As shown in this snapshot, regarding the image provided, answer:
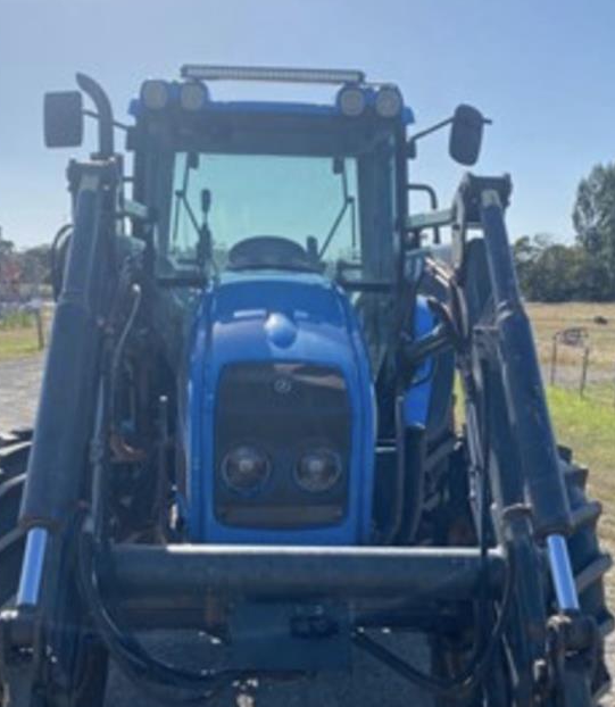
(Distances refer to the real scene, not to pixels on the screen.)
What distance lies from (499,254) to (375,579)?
4.32ft

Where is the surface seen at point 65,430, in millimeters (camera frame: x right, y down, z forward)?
(-765, 242, 3155)

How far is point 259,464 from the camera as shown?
3.50m

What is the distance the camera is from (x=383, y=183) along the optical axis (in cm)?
464

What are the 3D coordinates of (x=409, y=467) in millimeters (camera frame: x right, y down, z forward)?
(399, 445, 3903)

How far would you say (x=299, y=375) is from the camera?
11.5ft

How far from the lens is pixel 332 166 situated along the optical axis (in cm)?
467

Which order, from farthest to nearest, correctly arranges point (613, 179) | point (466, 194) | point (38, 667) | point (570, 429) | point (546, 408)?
1. point (613, 179)
2. point (570, 429)
3. point (466, 194)
4. point (546, 408)
5. point (38, 667)

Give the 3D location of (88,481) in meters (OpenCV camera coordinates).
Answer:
(-0.74, 0.43, 3.34)

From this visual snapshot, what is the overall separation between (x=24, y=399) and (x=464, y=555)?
14082 millimetres

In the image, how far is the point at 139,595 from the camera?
10.7 ft

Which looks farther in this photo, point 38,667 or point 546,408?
point 546,408

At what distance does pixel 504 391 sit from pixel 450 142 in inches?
54.2

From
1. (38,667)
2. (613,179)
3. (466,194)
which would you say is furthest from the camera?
(613,179)

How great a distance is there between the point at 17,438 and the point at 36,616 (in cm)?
168

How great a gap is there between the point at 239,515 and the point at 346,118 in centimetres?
196

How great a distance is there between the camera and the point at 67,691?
2873 mm

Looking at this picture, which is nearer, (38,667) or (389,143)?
(38,667)

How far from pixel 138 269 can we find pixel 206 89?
2.75 ft

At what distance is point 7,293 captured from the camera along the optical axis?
45297 mm

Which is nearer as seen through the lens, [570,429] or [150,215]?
[150,215]

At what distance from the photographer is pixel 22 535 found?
138 inches

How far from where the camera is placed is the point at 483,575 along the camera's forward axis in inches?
129
